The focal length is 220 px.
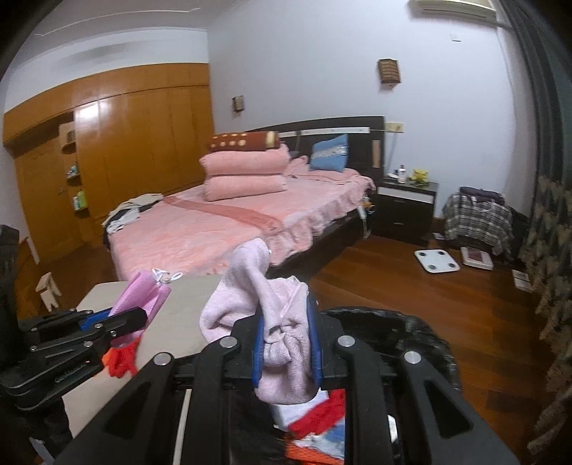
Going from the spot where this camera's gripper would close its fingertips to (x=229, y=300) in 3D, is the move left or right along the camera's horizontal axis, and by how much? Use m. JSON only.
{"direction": "left", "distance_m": 0.036}

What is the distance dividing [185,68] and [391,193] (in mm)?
3654

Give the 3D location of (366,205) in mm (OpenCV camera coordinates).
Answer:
(643, -309, 1666)

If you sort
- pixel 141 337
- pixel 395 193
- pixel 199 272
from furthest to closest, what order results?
pixel 395 193 > pixel 199 272 > pixel 141 337

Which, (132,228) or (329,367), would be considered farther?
(132,228)

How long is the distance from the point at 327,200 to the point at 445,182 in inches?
45.48

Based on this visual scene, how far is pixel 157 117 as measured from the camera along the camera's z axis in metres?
2.51

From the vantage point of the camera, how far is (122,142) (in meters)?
2.22

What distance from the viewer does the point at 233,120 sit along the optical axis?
2.94 meters

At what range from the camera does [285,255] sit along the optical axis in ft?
3.55

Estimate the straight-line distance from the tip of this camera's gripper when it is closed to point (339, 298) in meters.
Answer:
1.11

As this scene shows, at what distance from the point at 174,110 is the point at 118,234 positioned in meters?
2.64

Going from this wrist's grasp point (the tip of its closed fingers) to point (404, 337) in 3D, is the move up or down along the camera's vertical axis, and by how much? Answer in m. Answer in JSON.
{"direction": "down", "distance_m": 0.119}

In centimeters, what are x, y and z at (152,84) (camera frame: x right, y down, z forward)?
(-202.9, -243.5, 220.2)

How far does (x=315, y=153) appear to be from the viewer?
6.693ft

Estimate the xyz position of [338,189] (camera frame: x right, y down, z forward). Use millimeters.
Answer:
(381, -402, 1535)

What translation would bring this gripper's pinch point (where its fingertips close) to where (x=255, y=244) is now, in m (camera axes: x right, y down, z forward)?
(-0.022, -0.036, 0.022)

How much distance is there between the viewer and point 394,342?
12.64 inches

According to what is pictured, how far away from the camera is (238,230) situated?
987 mm

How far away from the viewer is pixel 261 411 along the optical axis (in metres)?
0.26

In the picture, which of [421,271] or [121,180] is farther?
[121,180]

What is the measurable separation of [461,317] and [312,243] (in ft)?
3.15

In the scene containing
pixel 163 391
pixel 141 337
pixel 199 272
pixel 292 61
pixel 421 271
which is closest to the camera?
pixel 163 391

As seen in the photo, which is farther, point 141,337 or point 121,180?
point 121,180

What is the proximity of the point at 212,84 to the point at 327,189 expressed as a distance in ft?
10.39

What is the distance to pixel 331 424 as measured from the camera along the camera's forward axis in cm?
27.2

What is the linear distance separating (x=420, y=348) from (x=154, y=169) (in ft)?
11.77
